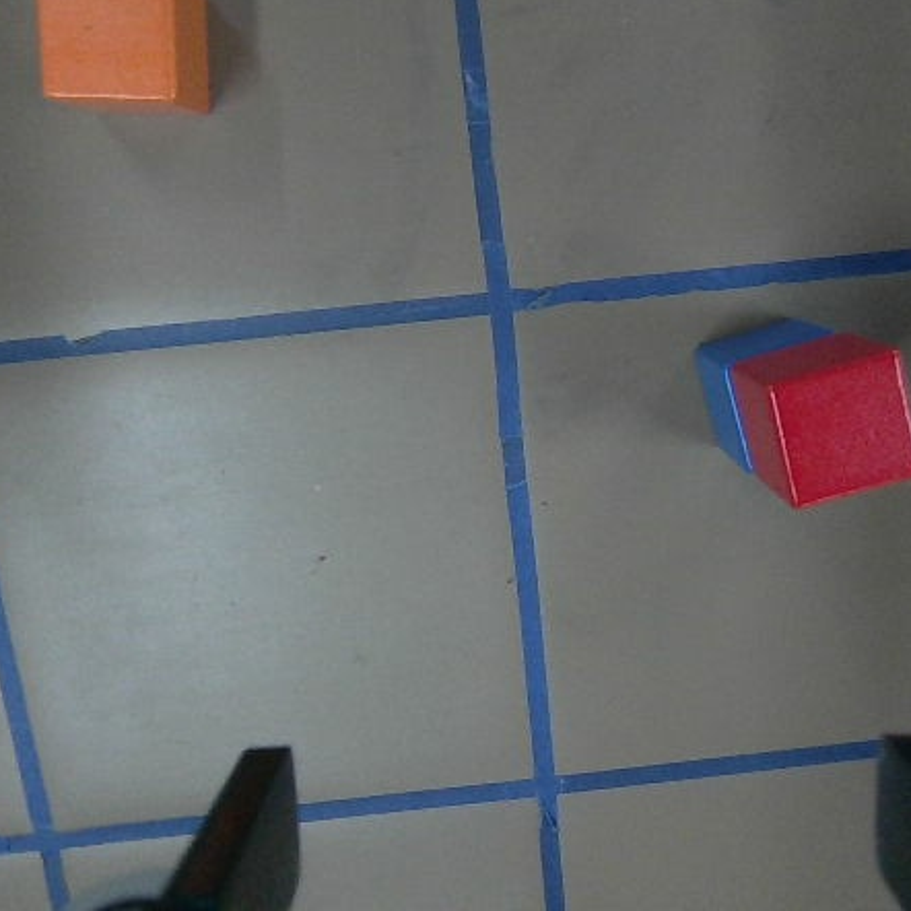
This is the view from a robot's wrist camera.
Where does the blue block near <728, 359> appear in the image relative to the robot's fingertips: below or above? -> above
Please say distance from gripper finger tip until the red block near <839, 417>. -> 21.6 cm
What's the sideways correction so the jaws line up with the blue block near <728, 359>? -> 7.7 cm right
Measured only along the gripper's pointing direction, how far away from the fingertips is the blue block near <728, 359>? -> 23.8 cm
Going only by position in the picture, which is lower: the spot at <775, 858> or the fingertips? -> the spot at <775, 858>
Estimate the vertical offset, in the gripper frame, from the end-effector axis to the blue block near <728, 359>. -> 5.5 cm up
